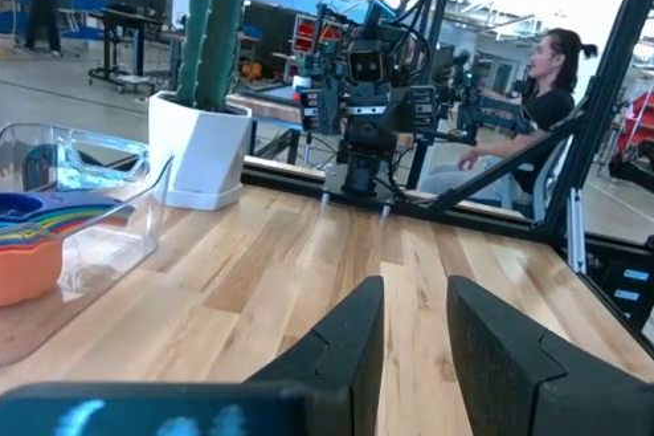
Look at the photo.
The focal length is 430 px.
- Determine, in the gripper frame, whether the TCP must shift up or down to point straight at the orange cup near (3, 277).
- It's down in the gripper's frame.
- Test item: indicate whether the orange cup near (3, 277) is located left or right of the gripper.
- Going by the photo, left.
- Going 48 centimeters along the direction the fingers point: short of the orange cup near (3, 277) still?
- no
